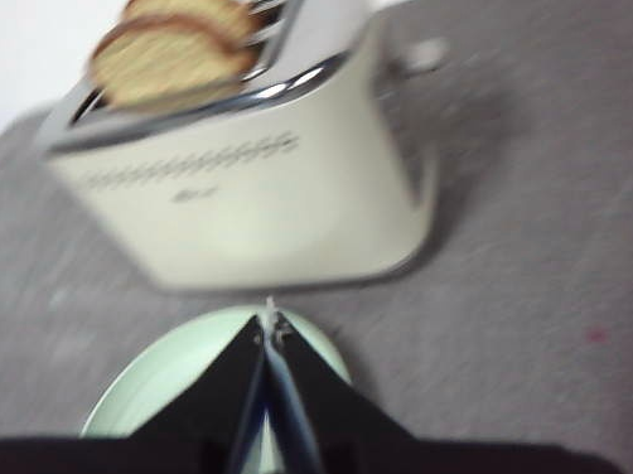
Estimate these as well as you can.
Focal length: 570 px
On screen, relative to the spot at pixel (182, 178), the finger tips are lower.
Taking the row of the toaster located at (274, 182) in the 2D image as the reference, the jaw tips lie below it.
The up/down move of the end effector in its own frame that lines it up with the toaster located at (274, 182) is 3cm down.
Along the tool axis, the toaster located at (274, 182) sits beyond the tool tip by 22cm.
